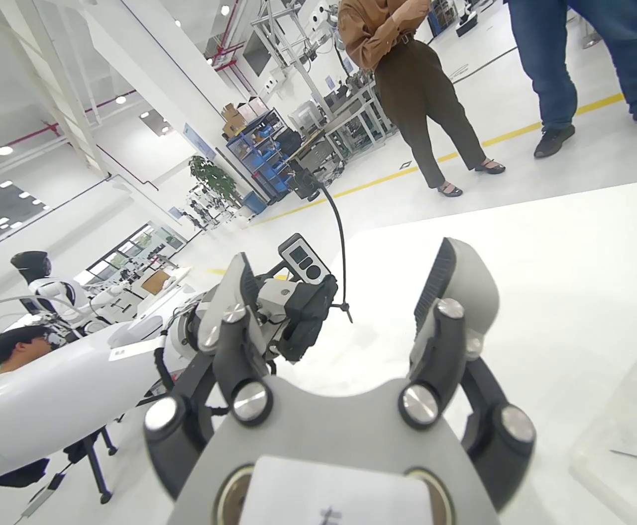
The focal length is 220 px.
Relative to the camera, pixel [76, 228] sits at a depth of 4.664 m.
Seen from the camera, pixel [361, 313] lies at a depth of 0.404 m.
The camera depth at pixel [523, 25] is 1.063 m.
From pixel [76, 228] to pixel [353, 24] it is 6.648 m.
The depth of pixel [353, 24] is 1.118 m.
Measured from the camera, pixel [265, 257] is 3.008 m away.
